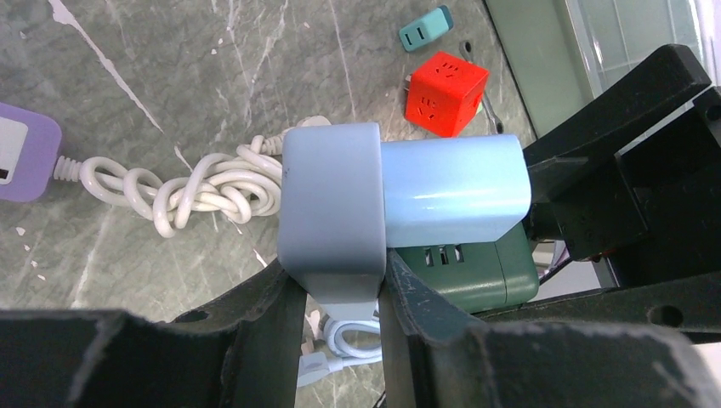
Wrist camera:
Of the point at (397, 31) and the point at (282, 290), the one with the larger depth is the point at (397, 31).
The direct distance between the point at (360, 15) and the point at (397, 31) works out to 5 centimeters.
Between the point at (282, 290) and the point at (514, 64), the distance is 55 centimeters.
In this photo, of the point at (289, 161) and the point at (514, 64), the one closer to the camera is the point at (289, 161).
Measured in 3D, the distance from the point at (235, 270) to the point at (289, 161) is 22 centimeters.
